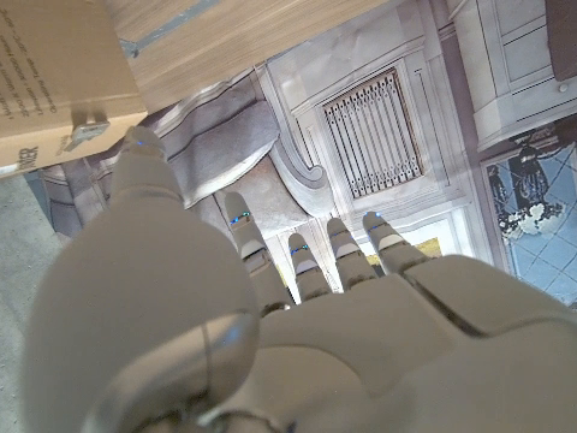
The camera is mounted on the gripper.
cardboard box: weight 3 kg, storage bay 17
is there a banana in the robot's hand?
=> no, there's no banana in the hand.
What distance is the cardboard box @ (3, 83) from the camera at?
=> 6.6 inches.
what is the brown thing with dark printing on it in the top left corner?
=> it's a cardboard box.
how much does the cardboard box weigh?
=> the cardboard box weighs 3 kg.
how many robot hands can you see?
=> just one
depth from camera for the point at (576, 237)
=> 19.5 inches.
